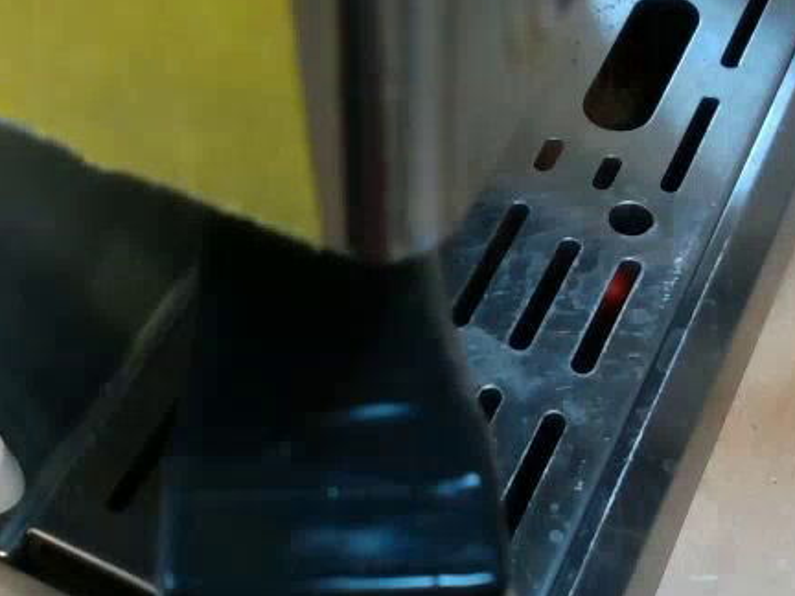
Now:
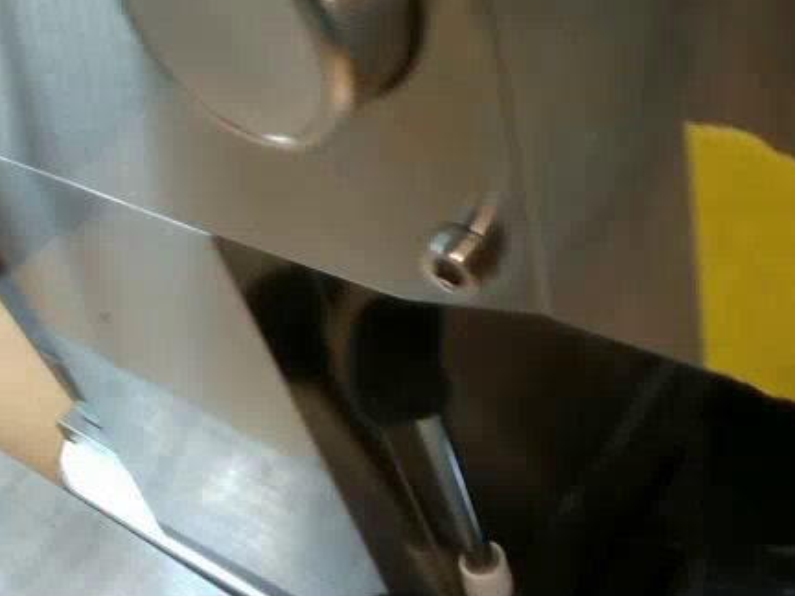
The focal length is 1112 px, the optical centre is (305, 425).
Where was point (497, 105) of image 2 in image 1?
out of view
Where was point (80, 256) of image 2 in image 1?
out of view
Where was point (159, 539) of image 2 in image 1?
out of view
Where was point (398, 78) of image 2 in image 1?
out of view
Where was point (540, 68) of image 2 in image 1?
out of view
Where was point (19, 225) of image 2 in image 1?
out of view
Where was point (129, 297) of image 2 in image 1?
out of view
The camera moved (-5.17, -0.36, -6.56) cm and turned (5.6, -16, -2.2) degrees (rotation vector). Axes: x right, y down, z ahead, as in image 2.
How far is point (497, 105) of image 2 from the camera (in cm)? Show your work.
In image 1: out of view, so can't triangulate
Estimated depth ≈ 13.9 cm
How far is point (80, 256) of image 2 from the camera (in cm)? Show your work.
In image 1: out of view, so can't triangulate
Estimated depth ≈ 26.4 cm
